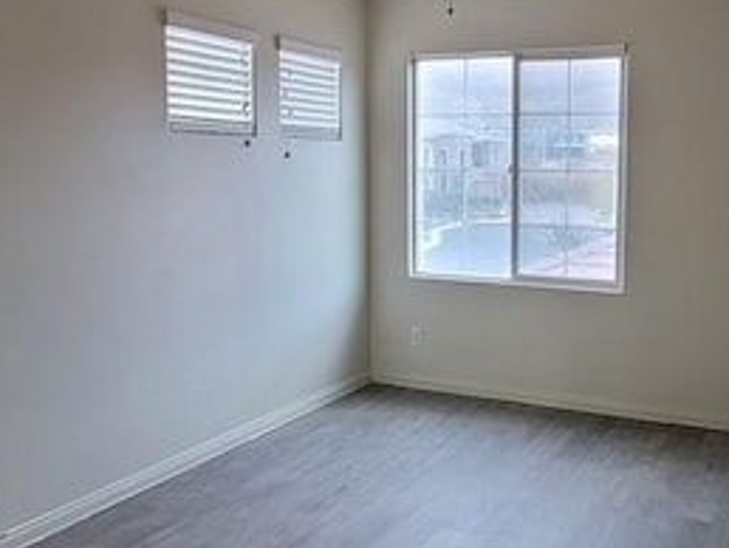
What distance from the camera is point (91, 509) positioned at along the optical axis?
12.6 feet

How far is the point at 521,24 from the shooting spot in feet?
15.6

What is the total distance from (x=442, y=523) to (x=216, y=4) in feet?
9.16

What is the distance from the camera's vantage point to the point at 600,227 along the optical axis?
4.69 metres

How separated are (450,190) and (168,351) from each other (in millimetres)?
2077

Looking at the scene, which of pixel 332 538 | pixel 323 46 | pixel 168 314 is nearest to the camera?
pixel 332 538

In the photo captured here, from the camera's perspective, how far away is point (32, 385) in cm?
357

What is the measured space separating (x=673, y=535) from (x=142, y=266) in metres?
2.69

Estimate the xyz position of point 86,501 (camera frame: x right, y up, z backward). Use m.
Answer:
(-1.15, -0.97, -3.82)

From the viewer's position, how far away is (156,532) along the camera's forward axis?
3.62 metres

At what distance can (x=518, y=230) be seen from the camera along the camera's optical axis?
501cm

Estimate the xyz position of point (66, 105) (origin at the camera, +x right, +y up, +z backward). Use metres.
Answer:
(-1.19, 0.71, -3.58)

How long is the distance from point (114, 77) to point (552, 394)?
120 inches

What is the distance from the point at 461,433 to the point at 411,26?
263 centimetres

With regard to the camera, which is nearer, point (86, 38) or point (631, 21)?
point (86, 38)

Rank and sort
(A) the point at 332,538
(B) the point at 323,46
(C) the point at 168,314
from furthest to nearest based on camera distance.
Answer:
(B) the point at 323,46
(C) the point at 168,314
(A) the point at 332,538

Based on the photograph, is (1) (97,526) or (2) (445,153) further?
(2) (445,153)

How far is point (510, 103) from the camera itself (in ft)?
16.1

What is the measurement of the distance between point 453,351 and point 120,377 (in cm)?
219

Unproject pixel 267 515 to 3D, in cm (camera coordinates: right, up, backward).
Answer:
(-38, -105, -371)

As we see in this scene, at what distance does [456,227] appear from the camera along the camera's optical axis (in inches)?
207

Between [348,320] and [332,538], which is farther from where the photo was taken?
[348,320]

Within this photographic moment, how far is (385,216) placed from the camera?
5505 millimetres
